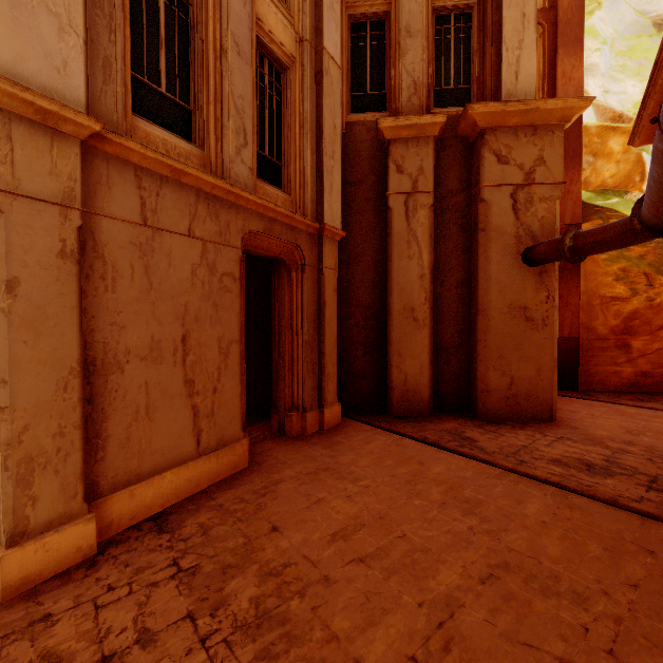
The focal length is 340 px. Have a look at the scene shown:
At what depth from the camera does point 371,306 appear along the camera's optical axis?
30.1 ft

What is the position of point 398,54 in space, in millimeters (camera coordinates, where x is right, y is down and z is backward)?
(1747, -7227, -8751)

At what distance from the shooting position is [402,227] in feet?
28.5

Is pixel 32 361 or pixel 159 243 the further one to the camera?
pixel 159 243

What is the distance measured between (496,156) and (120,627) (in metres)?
10.3

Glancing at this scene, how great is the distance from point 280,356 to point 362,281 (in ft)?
10.8

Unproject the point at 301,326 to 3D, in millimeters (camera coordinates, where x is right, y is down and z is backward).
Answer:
(-656, -107, -7365)

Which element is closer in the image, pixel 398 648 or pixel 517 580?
pixel 398 648

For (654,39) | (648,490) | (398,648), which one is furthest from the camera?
(654,39)

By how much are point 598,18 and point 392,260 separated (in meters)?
19.4

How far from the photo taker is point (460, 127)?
8.51 metres

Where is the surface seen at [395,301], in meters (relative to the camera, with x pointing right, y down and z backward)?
(1.66, -0.79, -8.78)

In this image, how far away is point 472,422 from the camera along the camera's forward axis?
8.22 meters

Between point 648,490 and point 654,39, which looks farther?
point 654,39

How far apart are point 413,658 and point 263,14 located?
368 inches

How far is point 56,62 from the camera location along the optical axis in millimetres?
3282

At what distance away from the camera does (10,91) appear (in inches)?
116

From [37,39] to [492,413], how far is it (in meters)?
9.76

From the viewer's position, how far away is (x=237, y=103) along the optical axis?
18.2ft

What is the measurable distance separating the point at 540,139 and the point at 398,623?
9831 millimetres

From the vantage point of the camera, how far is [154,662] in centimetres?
249

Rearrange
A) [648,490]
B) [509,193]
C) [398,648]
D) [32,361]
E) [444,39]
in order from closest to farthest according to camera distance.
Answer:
[398,648], [32,361], [648,490], [509,193], [444,39]

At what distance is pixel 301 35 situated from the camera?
7.20 metres
